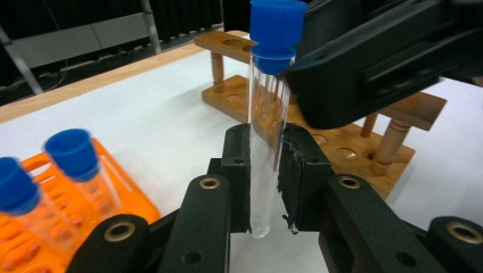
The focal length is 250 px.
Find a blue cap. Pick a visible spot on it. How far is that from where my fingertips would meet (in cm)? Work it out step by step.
Where the fingertips would meet: pixel (262, 153), depth ≈ 11.4 cm
Blue cap: pixel (70, 148), depth ≈ 9.7 cm
Ahead = object depth - fingertip depth = 9.7 - 11.4 = -1.7 cm
Right of the fingertips ≈ -7.7 cm
Down from the fingertips ≈ -0.3 cm
Straight-line distance = √(ahead² + right² + down²) = √((-1.7)² + (-7.7)² + (-0.3)²) = 7.9 cm
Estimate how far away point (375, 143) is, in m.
0.242
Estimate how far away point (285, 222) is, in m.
0.196
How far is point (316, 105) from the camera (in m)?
0.073
